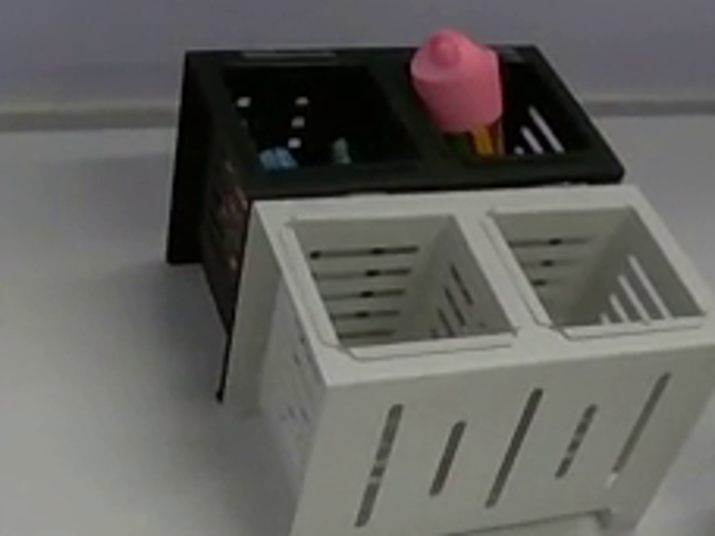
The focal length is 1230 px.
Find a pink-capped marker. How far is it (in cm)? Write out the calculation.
Pixel: (456, 73)
Edge pixels: (456, 32), (456, 133)
Apparent span = 133 - 32 = 101 px
Real span ≈ 4.6 cm
Distance = focal length * real span / apparent span = 1230 * 4.6 / 101 = 56.0 cm
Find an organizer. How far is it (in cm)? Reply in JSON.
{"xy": [462, 362], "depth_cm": 47.1}
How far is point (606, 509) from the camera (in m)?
0.59
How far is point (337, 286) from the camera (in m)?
0.54
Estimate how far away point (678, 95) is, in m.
0.92
